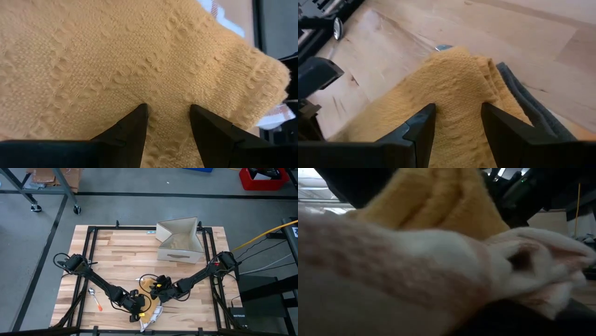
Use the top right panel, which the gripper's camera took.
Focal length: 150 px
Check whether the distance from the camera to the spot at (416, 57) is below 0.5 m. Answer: yes
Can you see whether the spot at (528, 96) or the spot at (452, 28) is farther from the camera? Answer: the spot at (452, 28)
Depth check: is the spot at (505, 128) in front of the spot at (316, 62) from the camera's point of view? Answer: yes
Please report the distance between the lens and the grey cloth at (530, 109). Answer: ~0.136 m
